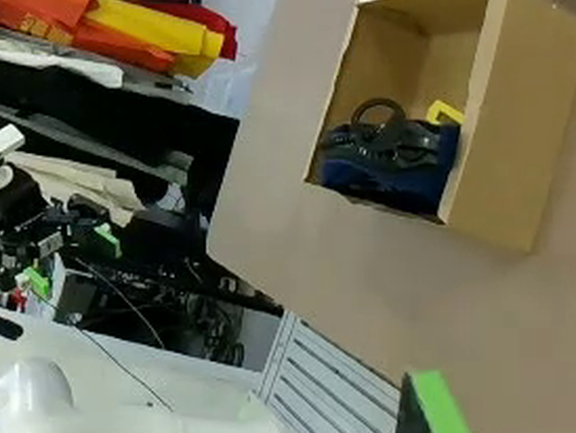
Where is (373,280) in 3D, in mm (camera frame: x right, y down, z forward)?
(82, 61, 730)

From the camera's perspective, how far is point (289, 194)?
3.116 feet

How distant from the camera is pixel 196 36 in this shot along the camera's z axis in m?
2.05

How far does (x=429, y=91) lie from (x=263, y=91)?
17.31 inches

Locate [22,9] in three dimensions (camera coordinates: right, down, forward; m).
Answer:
(-0.713, -0.561, 1.927)

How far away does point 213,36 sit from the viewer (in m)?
2.06

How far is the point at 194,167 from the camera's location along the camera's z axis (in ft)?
7.27

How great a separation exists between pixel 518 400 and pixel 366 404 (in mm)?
415

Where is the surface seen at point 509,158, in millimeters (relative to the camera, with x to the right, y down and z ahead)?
(153, -38, 511)

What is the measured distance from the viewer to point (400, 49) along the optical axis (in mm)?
728

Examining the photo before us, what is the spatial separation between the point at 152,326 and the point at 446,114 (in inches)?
105.17

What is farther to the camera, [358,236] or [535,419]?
[358,236]

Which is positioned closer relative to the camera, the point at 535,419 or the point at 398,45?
the point at 535,419

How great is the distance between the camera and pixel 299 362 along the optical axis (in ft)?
3.57

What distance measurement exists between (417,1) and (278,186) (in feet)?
1.27

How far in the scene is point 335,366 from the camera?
1.00 metres

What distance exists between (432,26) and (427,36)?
25mm

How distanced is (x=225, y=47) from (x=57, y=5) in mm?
484

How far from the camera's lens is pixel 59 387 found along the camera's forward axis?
955 millimetres

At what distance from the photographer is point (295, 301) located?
0.86m
